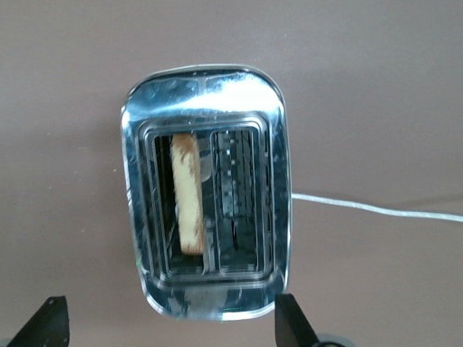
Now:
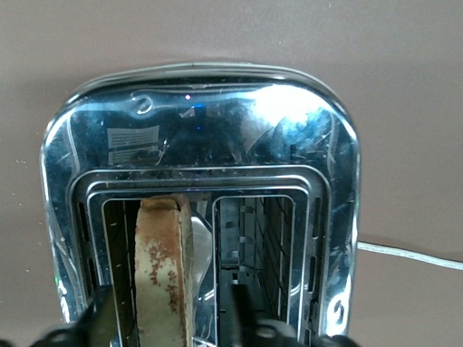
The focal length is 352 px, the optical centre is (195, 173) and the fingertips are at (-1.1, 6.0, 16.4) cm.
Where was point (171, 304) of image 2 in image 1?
[190, 173]
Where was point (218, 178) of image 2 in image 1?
[212, 121]
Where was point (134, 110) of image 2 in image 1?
[169, 88]
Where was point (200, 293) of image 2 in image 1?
[205, 188]
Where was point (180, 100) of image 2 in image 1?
[192, 82]
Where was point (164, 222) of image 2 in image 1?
[185, 139]
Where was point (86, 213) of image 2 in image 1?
[144, 145]
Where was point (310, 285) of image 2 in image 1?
[266, 183]
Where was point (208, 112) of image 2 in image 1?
[206, 87]
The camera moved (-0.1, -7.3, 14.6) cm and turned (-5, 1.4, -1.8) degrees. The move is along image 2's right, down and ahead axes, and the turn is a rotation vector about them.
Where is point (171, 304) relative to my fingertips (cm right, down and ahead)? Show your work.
Same point in image 1: (190, 173)
Lens distortion: small
Without the rotation = (190, 173) rotated by (5, -1.4, 1.8) degrees = (182, 142)
Shift in y = 142 - 304 = -162 px
Pixels from centre = 142 - 173 = -31 px
Depth = (focal length * move down - pixels from centre * move ahead) / shift = (352 * (-7.3) - (-31) * 14.6) / (-162) = (-2569.6 - (-452.6)) / (-162) = -2117 / (-162) = 13.1 cm
Right of the camera = (x - centre x) * depth / focal length = (171 - 195) * 13.1 / 352 = -0.9 cm
Down from the camera = (y - centre y) * depth / focal length = (304 - 173) * 13.1 / 352 = 4.9 cm
From the fingertips = (right, down, depth) - fingertips = (-0.9, 4.9, 13.1) - (-1.1, 6.0, 16.4) = (0.2, -1.1, -3.3) cm
Would closing now pinch that exact spot? maybe
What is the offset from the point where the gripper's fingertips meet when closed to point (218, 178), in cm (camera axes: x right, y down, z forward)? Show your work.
Same point in image 1: (212, 121)
Lens distortion: small
Without the rotation = (212, 121) rotated by (5, -1.4, 1.8) degrees = (206, 90)
Shift in y = 90 - 178 = -88 px
Pixels from centre = 90 - 173 = -83 px
Depth = (focal length * move down - pixels from centre * move ahead) / shift = (352 * (-7.3) - (-83) * 14.6) / (-88) = (-2569.6 - (-1211.8)) / (-88) = -1357.8 / (-88) = 15.4 cm
Right of the camera = (x - centre x) * depth / focal length = (218 - 195) * 15.4 / 352 = 1.0 cm
Down from the camera = (y - centre y) * depth / focal length = (178 - 173) * 15.4 / 352 = 0.2 cm
From the fingertips = (right, down, depth) - fingertips = (1.0, 0.2, 15.4) - (-1.1, 6.0, 16.4) = (2.1, -5.8, -1.0) cm
Would closing now pinch that exact spot? no
